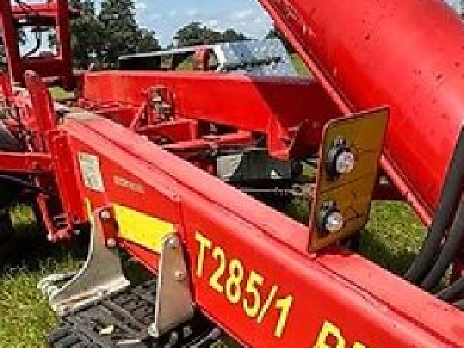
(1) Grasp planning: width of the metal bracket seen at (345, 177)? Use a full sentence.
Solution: Side to side, the width of the metal bracket seen at (345, 177) is about 11.2 centimeters.
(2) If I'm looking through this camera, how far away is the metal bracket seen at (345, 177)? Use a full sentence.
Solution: The depth of the metal bracket seen at (345, 177) is 144.9 centimeters.
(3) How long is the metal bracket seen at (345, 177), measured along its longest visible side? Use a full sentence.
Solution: In real life, the metal bracket seen at (345, 177) is about 27.0 centimeters long.
